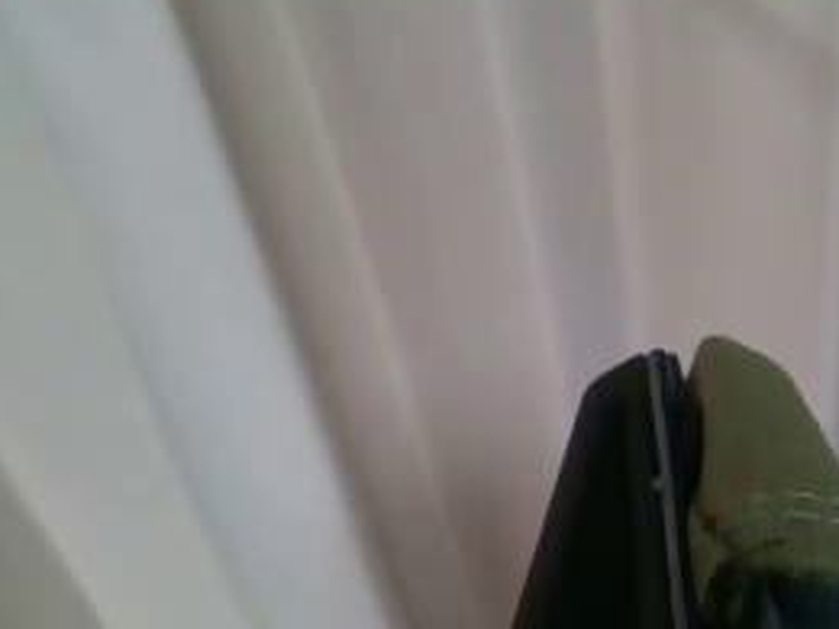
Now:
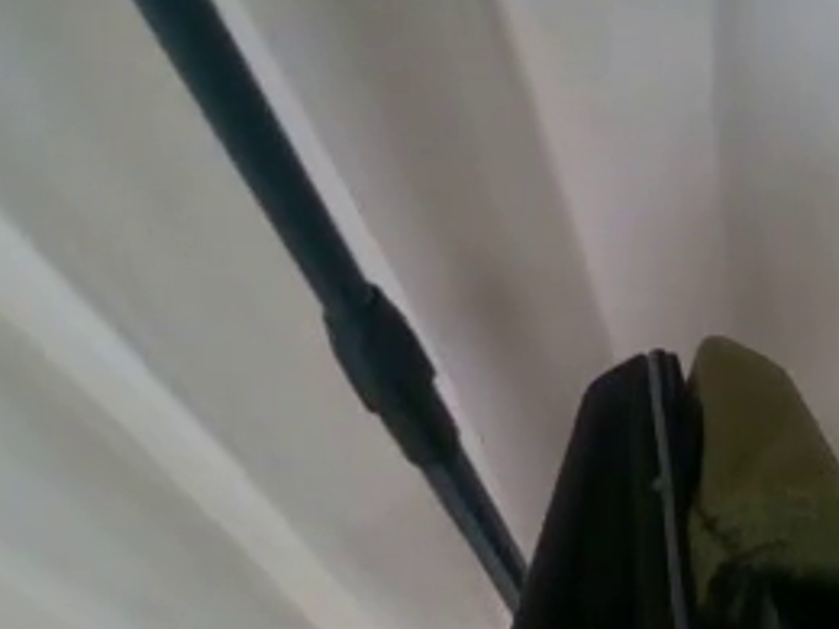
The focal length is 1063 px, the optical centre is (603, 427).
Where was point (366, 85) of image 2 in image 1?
out of view
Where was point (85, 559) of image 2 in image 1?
out of view
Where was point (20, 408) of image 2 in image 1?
out of view
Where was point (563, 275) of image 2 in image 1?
[7, 540]
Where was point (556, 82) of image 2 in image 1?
out of view
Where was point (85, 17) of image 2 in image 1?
out of view
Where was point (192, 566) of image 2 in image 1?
out of view
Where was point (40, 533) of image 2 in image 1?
out of view
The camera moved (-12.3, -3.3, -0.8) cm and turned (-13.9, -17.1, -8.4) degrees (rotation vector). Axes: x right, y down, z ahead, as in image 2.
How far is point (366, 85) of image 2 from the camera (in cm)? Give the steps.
Same point in image 1: out of view, so can't triangulate
Depth ≈ 52.4 cm
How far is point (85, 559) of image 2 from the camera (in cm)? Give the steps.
Same point in image 1: out of view, so can't triangulate
Depth ≈ 92.5 cm
